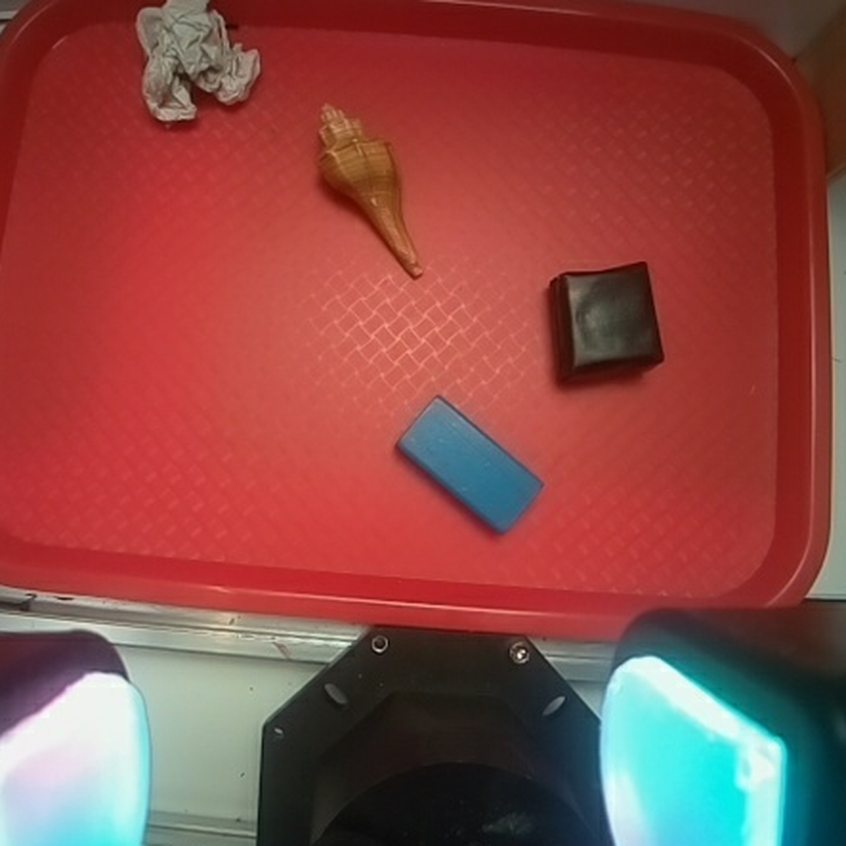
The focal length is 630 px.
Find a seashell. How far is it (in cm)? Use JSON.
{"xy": [369, 182], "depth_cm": 28.8}
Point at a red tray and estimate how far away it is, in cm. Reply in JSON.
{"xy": [348, 522], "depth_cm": 29.2}
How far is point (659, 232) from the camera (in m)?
0.303
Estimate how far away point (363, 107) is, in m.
0.309
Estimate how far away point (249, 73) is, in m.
0.296
